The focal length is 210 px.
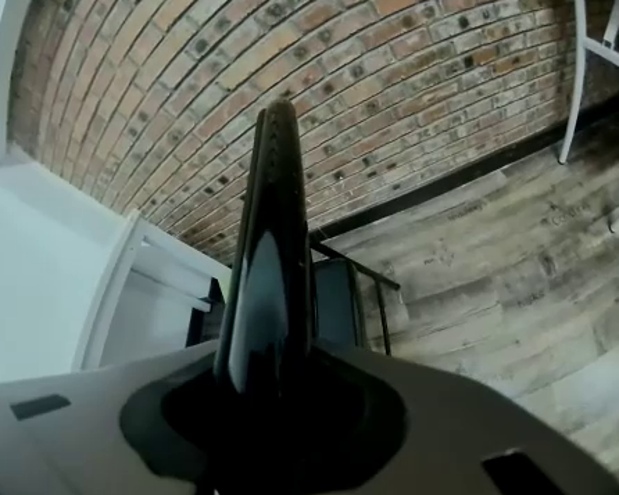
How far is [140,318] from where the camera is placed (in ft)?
2.675

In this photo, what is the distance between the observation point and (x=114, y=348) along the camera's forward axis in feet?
2.126

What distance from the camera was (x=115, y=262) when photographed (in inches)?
15.62

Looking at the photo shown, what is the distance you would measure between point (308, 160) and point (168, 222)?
696 mm

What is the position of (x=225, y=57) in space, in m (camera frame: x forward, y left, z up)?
(0.362, 0.179, 0.461)

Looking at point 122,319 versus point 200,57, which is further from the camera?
point 122,319

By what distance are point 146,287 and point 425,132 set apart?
4.556 ft

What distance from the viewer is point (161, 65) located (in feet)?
1.086

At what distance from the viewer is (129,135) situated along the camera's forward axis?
17.93 inches

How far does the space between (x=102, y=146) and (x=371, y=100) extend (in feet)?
2.923

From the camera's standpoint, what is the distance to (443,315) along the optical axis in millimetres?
635

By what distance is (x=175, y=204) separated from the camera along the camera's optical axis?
28.83 inches

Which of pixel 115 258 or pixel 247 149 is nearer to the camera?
pixel 115 258

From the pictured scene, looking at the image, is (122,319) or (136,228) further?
(122,319)

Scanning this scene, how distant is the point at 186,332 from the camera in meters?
1.042

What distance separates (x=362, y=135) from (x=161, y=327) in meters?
1.277

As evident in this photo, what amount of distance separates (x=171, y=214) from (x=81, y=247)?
448 millimetres

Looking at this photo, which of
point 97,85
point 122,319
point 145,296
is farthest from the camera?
point 145,296

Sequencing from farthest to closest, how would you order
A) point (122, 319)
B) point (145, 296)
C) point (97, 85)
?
point (145, 296)
point (122, 319)
point (97, 85)

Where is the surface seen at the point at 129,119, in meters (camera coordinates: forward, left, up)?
(0.417, 0.529, 0.395)

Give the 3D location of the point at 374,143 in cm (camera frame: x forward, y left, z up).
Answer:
(61.8, -21.3, 32.2)

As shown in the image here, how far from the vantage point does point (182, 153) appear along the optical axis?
1.817ft

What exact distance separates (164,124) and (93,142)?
0.314 meters
